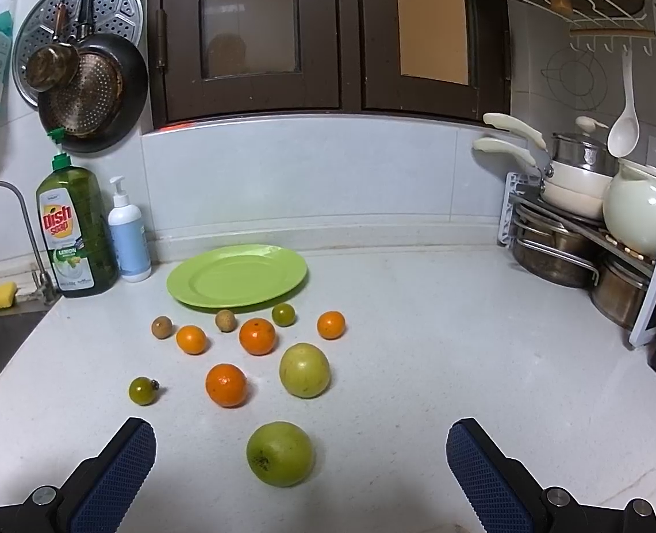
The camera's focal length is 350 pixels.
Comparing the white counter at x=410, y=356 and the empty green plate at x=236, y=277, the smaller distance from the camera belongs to the white counter.
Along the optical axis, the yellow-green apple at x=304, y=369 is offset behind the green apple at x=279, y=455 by 9 cm.
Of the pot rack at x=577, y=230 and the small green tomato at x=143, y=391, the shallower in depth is the small green tomato.
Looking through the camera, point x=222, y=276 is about 56 cm away.
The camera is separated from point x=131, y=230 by 52 cm.
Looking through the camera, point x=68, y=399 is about 29 cm away.
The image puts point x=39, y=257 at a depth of 50 cm.
